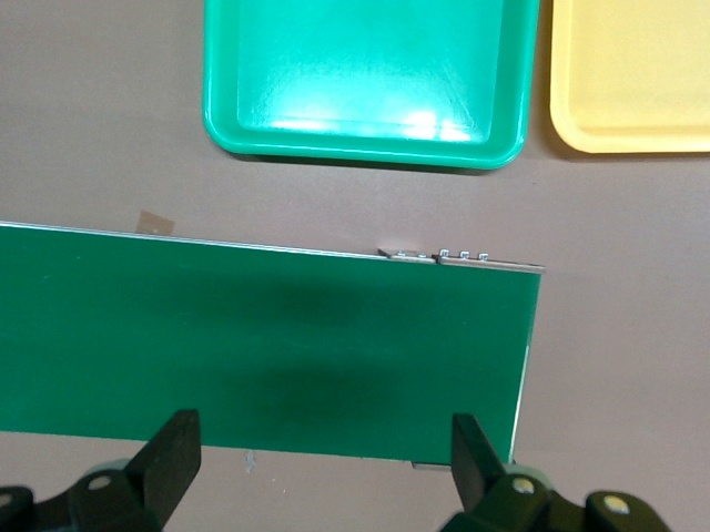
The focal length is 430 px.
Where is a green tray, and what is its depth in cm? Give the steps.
Position in the image: (419, 82)
Endpoints: (204, 84), (529, 84)
Apparent size = 529 - 204 = 325 px
Physical size ≈ 25.1 cm
Depth = focal length · physical size / apparent size = 430 · 25.1 / 325 = 33.2 cm
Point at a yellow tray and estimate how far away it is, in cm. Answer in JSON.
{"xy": [629, 58], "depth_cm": 35.2}
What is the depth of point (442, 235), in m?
0.369
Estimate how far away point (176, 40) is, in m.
0.343
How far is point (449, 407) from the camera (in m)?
0.316
